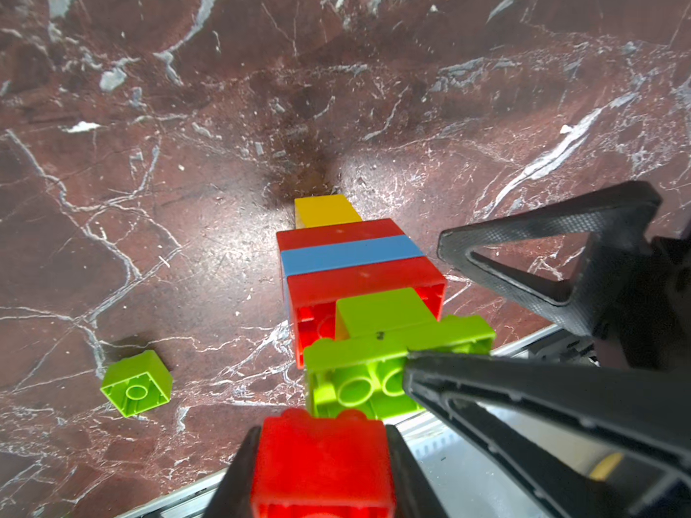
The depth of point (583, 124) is 24.7 centimetres.
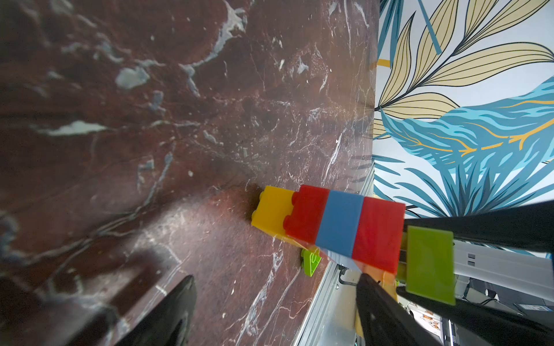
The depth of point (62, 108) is 6.6 centimetres.
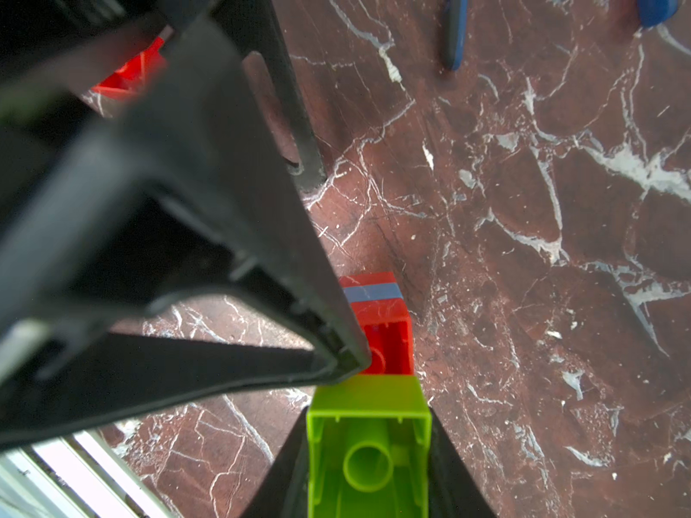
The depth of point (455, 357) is 20.0 centimetres.
